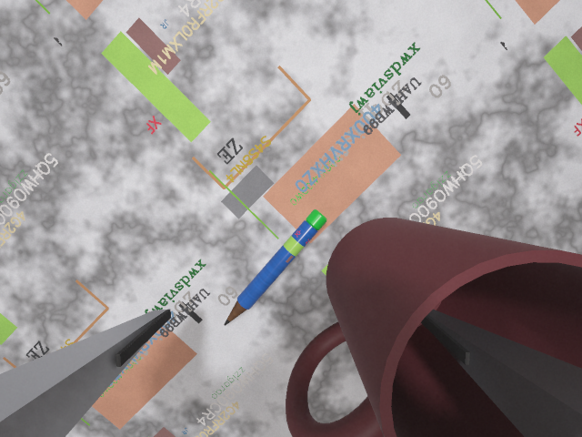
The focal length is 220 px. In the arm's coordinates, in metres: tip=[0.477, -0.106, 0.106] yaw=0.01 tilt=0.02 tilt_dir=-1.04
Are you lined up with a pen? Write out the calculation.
Pen: at (277, 263)
Spot straight below the gripper: (291, 280)
Error right in the picture ≈ -0.008 m
Error up in the picture ≈ 0.014 m
Picture right, in the arm's axes = (cos(yaw), sin(yaw)) = (cos(0.01), sin(0.01)) = (1.000, 0.010)
Picture up, in the arm's axes = (-sin(yaw), cos(yaw)) = (-0.010, 1.000)
Move = error right × picture right + error up × picture up = -0.008 × (1.000, 0.010) + 0.014 × (-0.010, 1.000) = (-0.008, 0.014) m
Goal = tip + move = (0.477, -0.106) + (-0.008, 0.014) = (0.469, -0.092) m
Length of the move = √((-0.008)² + 0.014²) = 0.016 m
Lined up (within 0.02 m)? 0.016 < 0.02, so yes
